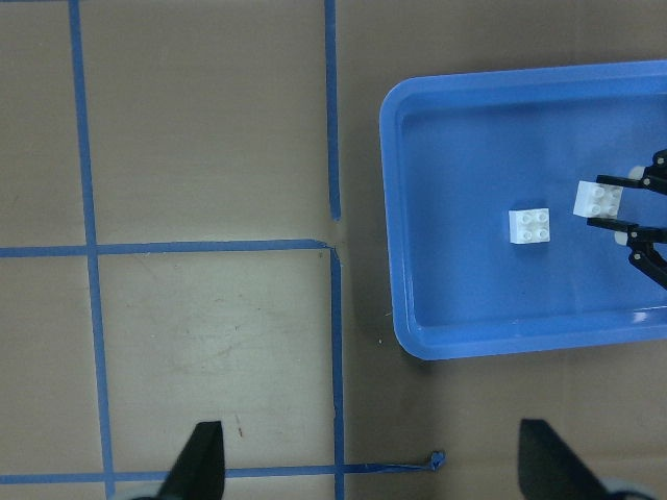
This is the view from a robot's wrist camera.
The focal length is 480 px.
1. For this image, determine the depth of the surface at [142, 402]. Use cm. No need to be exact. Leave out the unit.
50
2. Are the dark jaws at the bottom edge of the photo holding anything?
No, nothing visible
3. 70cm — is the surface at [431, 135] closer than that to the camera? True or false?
True
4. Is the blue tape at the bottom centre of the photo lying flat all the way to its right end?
No, the end is crumpled
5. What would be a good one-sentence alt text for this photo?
A top-down view of a table marked with blue tape, with a blue tray where black robot fingers reach in beside small white bricks.
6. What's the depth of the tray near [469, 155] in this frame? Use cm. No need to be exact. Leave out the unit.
48
